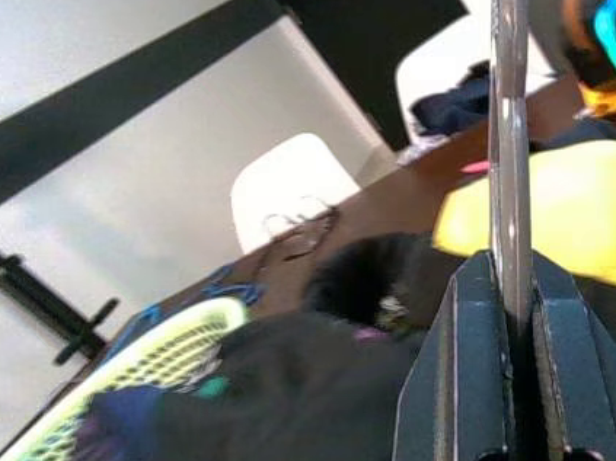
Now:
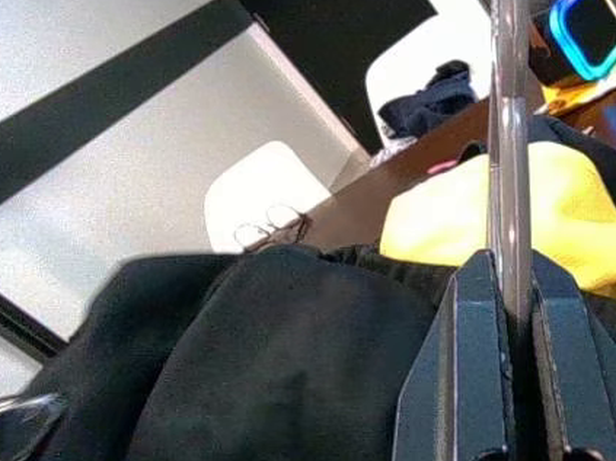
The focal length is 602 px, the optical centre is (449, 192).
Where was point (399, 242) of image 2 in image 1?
[458, 236]
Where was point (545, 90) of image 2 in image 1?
[585, 93]
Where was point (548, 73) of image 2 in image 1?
[592, 75]
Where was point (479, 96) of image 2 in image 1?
hidden
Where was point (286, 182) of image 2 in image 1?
[316, 174]
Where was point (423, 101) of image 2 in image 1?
[454, 99]
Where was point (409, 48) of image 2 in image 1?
[443, 46]
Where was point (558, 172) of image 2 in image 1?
out of view
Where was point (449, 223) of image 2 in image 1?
hidden
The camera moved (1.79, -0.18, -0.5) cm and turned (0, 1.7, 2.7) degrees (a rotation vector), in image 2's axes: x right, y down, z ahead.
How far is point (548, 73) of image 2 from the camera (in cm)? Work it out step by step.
Same point in image 1: (592, 75)
Lens distortion: small
Without the rotation = (592, 75) rotated by (0, -1.7, -2.7) degrees = (568, 70)
Parallax in x = 568 − 548 = 20 px
Pixels from centre = 568 − 449 = 119 px
Depth = (focal length × move right − pixels from centre × move ahead) ÷ parallax = (602 × 1.79 − 119 × (-0.5)) ÷ 20 = (1077.58 − (-59.5)) ÷ 20 = 1137.08 ÷ 20 = 56.9 cm
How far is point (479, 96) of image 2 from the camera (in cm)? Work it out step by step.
Same point in image 1: hidden, so can't triangulate
Estimated depth ≈ 103.4 cm
